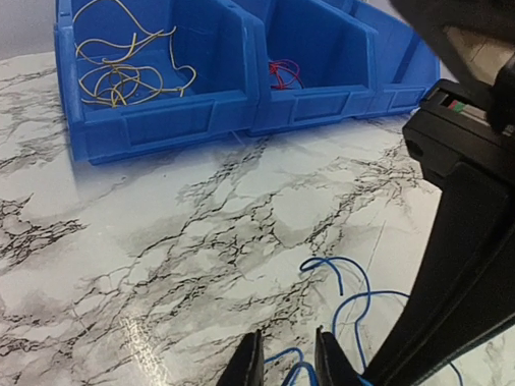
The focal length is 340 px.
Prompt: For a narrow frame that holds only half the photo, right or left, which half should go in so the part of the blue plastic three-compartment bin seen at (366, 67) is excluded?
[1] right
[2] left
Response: [2]

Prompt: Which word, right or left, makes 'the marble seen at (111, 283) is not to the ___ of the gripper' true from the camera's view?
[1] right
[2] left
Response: [1]

